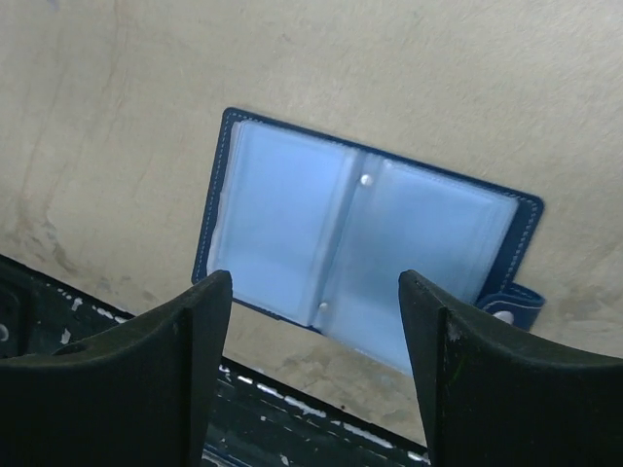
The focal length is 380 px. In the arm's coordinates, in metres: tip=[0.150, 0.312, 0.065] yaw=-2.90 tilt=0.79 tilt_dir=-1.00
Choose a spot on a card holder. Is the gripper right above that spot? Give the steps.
Card holder: pixel (316, 219)
Spot straight below the gripper: (345, 255)
Gap right in the picture ≈ -0.014 m
Gap up in the picture ≈ 0.019 m
Picture right, in the arm's axes = (cos(yaw), sin(yaw)) = (cos(-2.90), sin(-2.90)) = (-0.971, -0.239)
Picture up, in the arm's axes = (-sin(yaw), cos(yaw)) = (0.239, -0.971)
Move = gap right · picture right + gap up · picture up = -0.014 · (-0.971, -0.239) + 0.019 · (0.239, -0.971) = (0.018, -0.015) m
Target = tip + move = (0.150, 0.312) + (0.018, -0.015) = (0.168, 0.297) m
Length of the move = √(0.018² + (-0.015)²) = 0.023 m
Lined up (within 0.02 m)? 0.023 ≥ 0.02, so no
